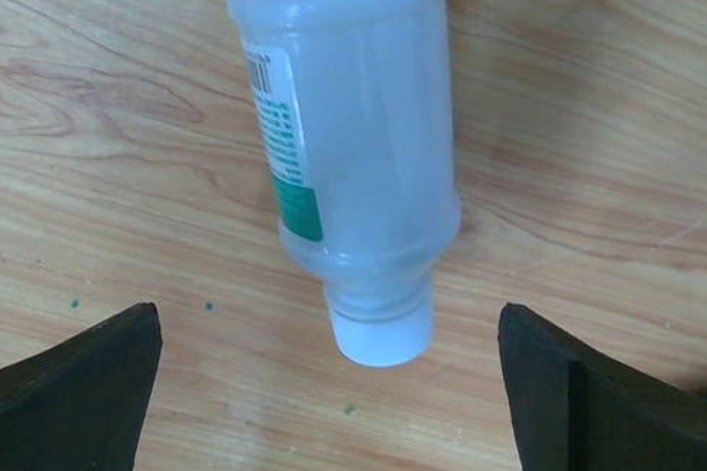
what's the side-to-side gap from the fingers to the white bottle at (339, 13)
Answer in centimeters. Use a full sentence. The arm's lateral step to align the jaws with the white bottle at (339, 13) is 0.3cm right.
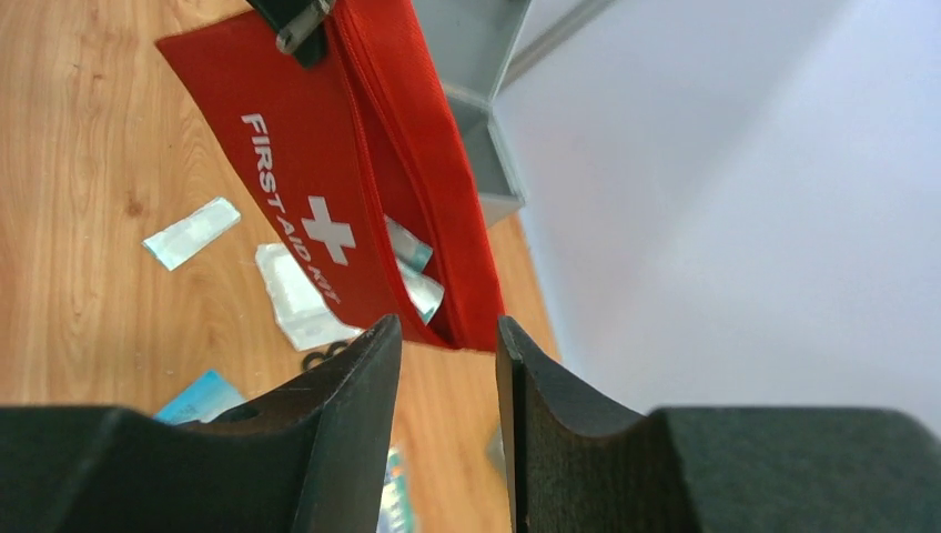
what's the side-to-side gap from the fingers to the long white wrapper at (174, 244)
Answer in centimeters. Use a full sentence. The arm's lateral step to align the jaws with the long white wrapper at (174, 244) is 24.8cm left.
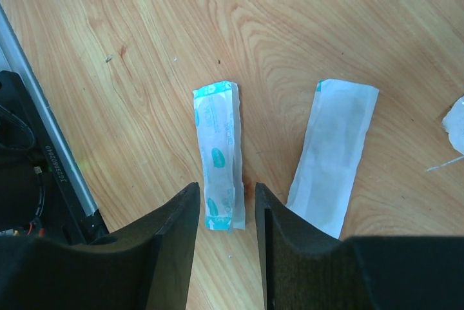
what's the side-to-side gap from the fingers to the white packet at (216, 103)
Answer in centimeters. Use a full sentence. The arm's lateral step to align the jaws with the white packet at (216, 103) is 0.7cm left.
